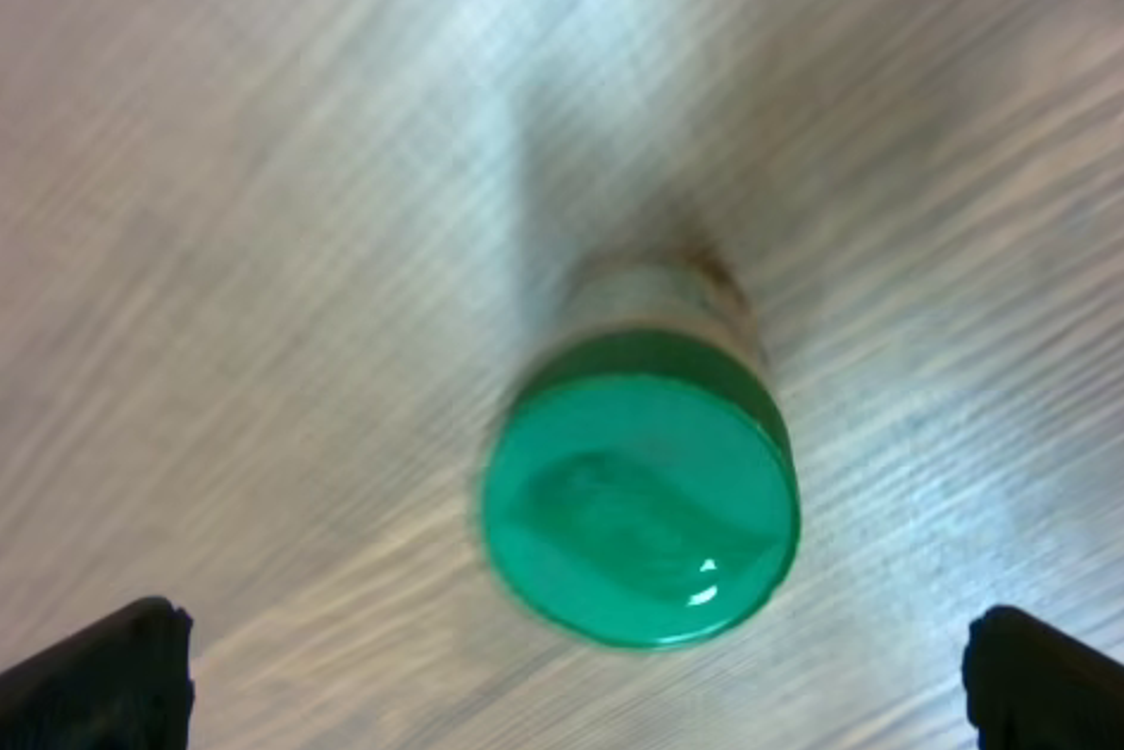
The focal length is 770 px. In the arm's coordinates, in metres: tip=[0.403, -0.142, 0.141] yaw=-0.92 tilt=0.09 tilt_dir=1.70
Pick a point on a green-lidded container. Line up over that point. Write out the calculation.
Green-lidded container: at (639, 513)
Spot straight below the gripper: (622, 420)
Error right in the picture ≈ 0.003 m
Error up in the picture ≈ -0.020 m
Picture right, in the arm's axes = (cos(yaw), sin(yaw)) = (cos(-0.92), sin(-0.92)) = (0.606, -0.796)
Picture up, in the arm's axes = (-sin(yaw), cos(yaw)) = (0.796, 0.606)
Move = error right × picture right + error up × picture up = 0.003 × (0.606, -0.796) + (-0.020) × (0.796, 0.606) = (-0.014, -0.015) m
Target = tip + move = (0.403, -0.142) + (-0.014, -0.015) = (0.389, -0.157) m
Distance to move = √((-0.014)² + (-0.015)²) = 0.021 m
Lined up to begin with (within 0.02 m)? 0.021 ≥ 0.02, so no
